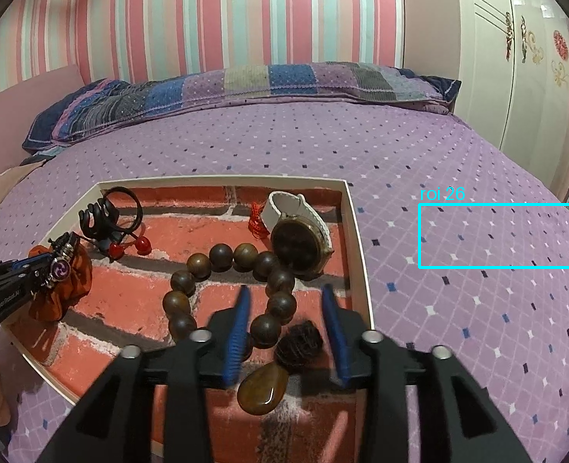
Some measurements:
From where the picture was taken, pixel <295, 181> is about 23.8 cm away.
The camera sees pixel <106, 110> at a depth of 72.6 cm.
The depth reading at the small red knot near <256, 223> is 22.3 cm.
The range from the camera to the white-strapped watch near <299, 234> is 16.7 cm.
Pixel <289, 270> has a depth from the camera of 16.9 cm.
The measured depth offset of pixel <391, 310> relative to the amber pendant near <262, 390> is 4.8 cm.
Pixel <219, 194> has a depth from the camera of 25.5 cm.
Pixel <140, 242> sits 19.5 cm from the camera.
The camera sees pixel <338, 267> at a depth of 18.7 cm.
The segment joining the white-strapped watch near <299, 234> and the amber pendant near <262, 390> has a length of 10.5 cm.
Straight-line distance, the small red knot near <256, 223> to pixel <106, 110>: 104.8 cm.
